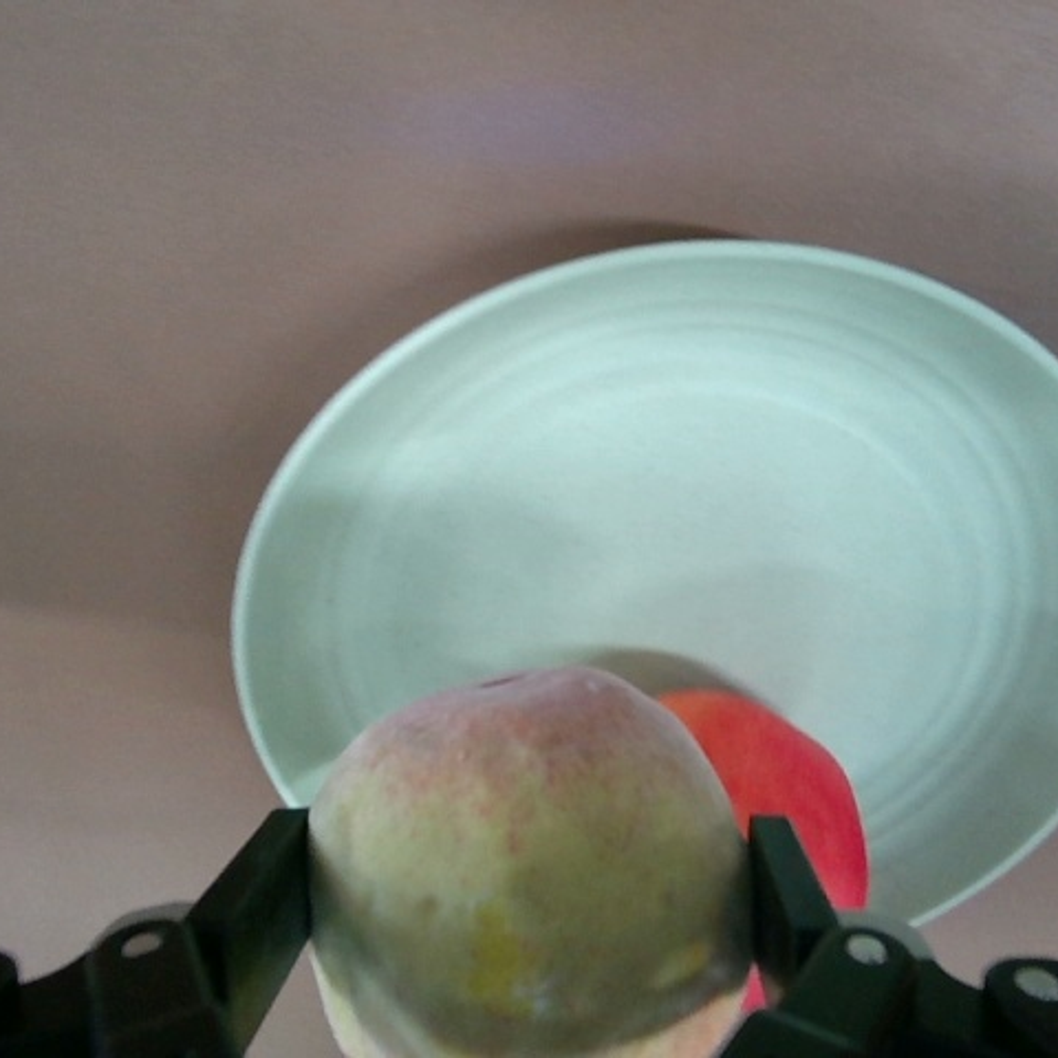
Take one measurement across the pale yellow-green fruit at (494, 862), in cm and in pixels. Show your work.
Actual size: about 7.2 cm
Edges: (311, 862), (746, 862)
Size in pixels = 746 - 311 = 435 px
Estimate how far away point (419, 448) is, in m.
0.201
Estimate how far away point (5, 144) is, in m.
0.174
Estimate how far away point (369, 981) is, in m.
0.130
